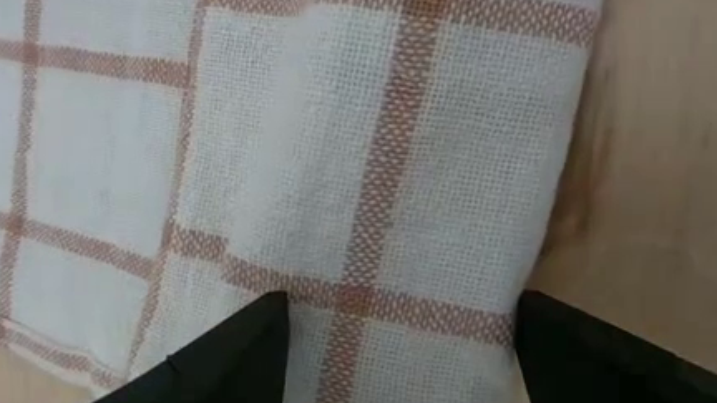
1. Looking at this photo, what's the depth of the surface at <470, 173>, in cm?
10.1 cm
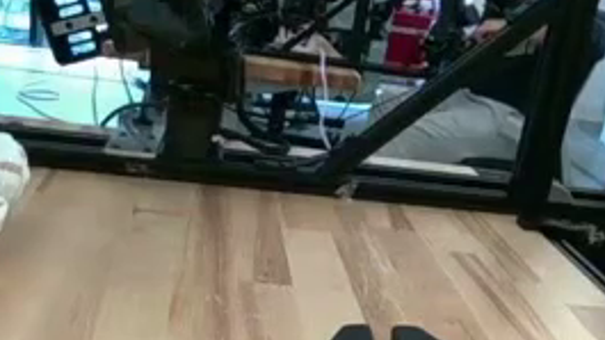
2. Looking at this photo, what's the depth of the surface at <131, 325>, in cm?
46.2 cm
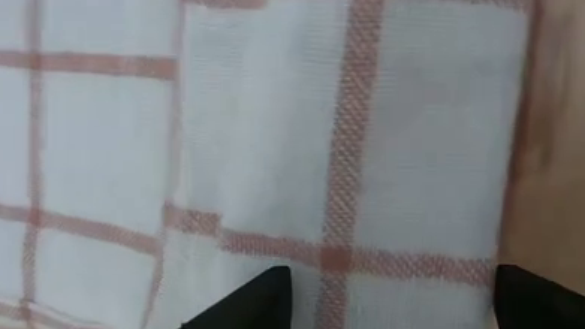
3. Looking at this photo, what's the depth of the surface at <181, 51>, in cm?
12.8 cm
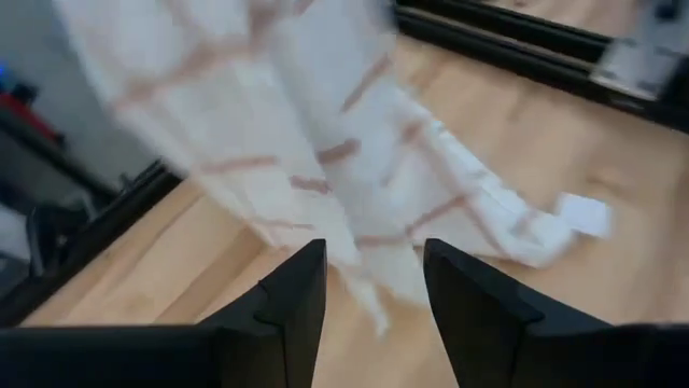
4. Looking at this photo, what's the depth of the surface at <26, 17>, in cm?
236.1 cm
